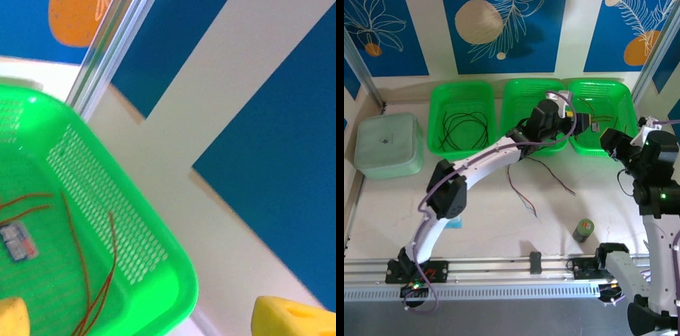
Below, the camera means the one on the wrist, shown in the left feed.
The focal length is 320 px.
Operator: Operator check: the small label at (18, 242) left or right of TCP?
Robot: Left
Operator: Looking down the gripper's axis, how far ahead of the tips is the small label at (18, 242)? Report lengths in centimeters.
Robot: 25.4 cm
